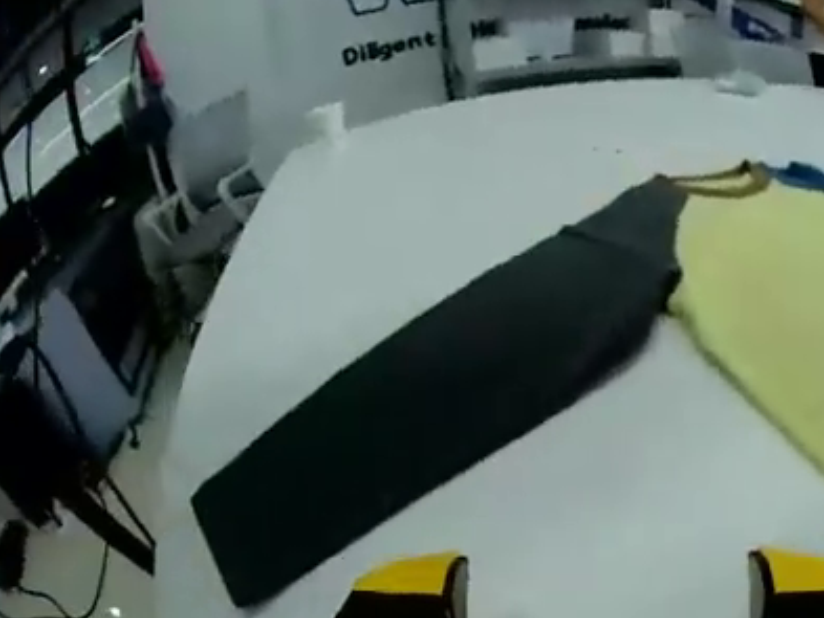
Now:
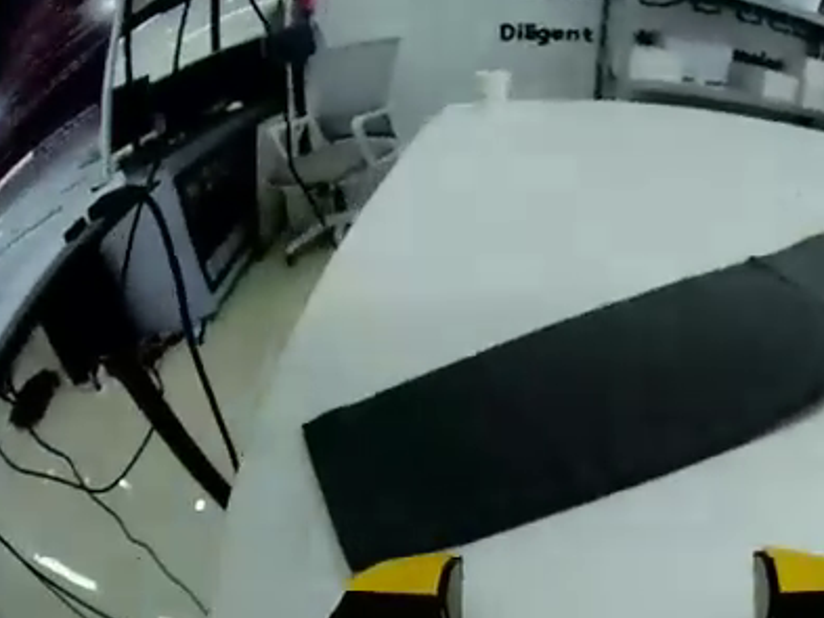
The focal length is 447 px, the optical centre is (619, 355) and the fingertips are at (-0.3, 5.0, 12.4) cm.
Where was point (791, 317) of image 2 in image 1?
[597, 277]
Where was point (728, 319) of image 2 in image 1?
[529, 296]
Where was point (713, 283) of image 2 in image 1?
[521, 264]
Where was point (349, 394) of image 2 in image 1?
[223, 460]
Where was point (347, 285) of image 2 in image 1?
[213, 361]
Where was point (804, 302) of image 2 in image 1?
[609, 259]
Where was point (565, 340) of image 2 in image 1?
[387, 358]
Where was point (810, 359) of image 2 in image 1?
[609, 316]
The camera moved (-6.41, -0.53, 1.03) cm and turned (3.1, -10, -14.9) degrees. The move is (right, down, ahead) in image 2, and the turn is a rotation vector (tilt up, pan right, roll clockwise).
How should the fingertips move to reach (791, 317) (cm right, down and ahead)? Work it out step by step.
Match in image 1: (597, 277)
Lens distortion: too large to triangulate
Depth ~ 27.2 cm
Right of the camera ~ 11.1 cm
Down from the camera ~ -2.4 cm
Offset = (right, down, depth) - fingertips = (11.1, -2.4, 27.2) - (-0.3, 5.0, 12.4) = (11.4, -7.4, 14.8) cm
Would closing now pinch that exact spot? no
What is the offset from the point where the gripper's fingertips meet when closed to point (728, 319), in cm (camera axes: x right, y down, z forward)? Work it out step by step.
Match in image 1: (529, 296)
Lens distortion: small
Without the rotation = (529, 296) rotated by (-3.1, 10, 14.9) degrees = (622, 310)
Shift in x = 622 - 728 = -106 px
Pixels from centre = 622 - 619 = 3 px
Depth = (focal length * move right - pixels from centre * move ahead) / shift = (447 * (-6.41) - 3 * 1.03) / (-106) = (-2865.27 - 3.09) / (-106) = -2868.36 / (-106) = 27.1 cm
Right of the camera ~ 6.8 cm
Down from the camera ~ -2.2 cm
Offset = (right, down, depth) - fingertips = (6.8, -2.2, 27.1) - (-0.3, 5.0, 12.4) = (7.1, -7.2, 14.7) cm
Would closing now pinch that exact spot? no
